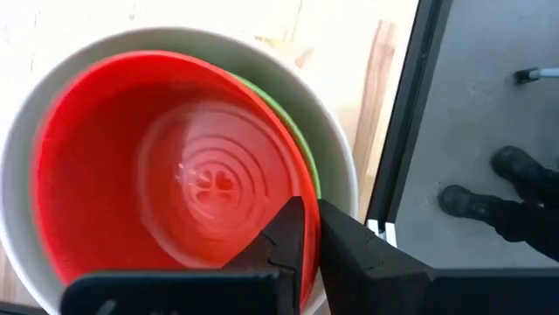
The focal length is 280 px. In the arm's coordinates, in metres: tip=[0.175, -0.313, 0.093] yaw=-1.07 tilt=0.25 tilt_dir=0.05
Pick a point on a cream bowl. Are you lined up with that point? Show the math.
Cream bowl: at (336, 139)
Where the gripper would land: (283, 172)
Gap right in the picture ≈ 0.015 m
Gap up in the picture ≈ 0.026 m
Picture right, in the arm's axes = (cos(yaw), sin(yaw)) = (cos(-1.07), sin(-1.07)) = (0.480, -0.877)
Picture up, in the arm's axes = (-sin(yaw), cos(yaw)) = (0.877, 0.480)
Move = gap right × picture right + gap up × picture up = 0.015 × (0.480, -0.877) + 0.026 × (0.877, 0.480) = (0.030, -0.001) m
Target = tip + move = (0.175, -0.313) + (0.030, -0.001) = (0.205, -0.314) m
Distance to move = √(0.030² + (-0.001)²) = 0.030 m
Lined up (within 0.02 m)? 0.030 ≥ 0.02, so no
